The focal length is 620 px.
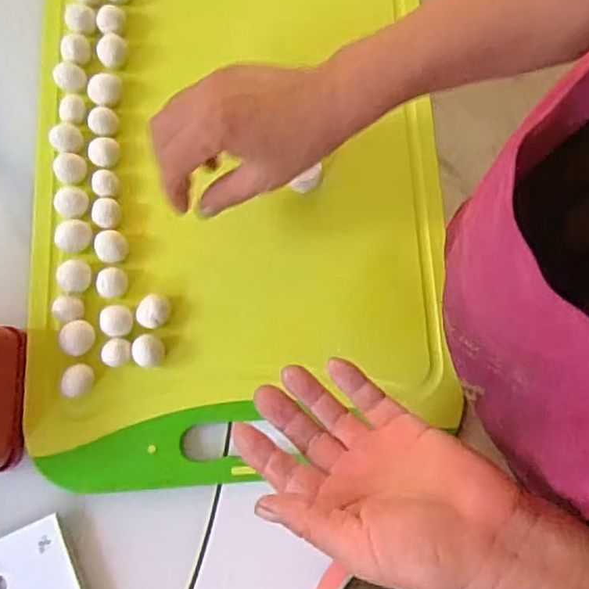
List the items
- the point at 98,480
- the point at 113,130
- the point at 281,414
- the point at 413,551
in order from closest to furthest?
the point at 413,551, the point at 281,414, the point at 98,480, the point at 113,130

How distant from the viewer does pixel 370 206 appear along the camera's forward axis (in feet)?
1.472

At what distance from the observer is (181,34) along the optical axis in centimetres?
48.6

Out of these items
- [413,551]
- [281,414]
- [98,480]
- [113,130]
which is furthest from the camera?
[113,130]

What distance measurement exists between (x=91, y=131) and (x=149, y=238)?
93mm

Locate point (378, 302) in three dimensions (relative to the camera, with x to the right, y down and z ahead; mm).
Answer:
(61, 6, 444)

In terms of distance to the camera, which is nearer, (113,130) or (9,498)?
(9,498)

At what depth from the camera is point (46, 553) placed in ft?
1.334

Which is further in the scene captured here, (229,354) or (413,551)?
(229,354)

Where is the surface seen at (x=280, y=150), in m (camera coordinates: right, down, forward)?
(-0.008, -0.081, 0.347)

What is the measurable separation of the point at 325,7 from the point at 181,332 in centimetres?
27.6

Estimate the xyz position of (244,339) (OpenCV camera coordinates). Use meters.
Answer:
(-0.035, 0.031, 0.440)

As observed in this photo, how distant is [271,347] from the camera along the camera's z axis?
1.437ft

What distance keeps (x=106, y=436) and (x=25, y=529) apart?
0.244 feet

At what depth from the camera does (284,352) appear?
43.8 cm

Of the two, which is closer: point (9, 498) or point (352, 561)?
point (352, 561)

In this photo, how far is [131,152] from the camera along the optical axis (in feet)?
1.515

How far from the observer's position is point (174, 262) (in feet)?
1.466

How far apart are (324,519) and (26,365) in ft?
0.828

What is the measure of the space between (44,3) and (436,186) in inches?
14.05

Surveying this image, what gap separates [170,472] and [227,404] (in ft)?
0.184

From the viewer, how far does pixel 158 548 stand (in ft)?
1.384

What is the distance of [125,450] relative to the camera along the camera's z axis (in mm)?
417
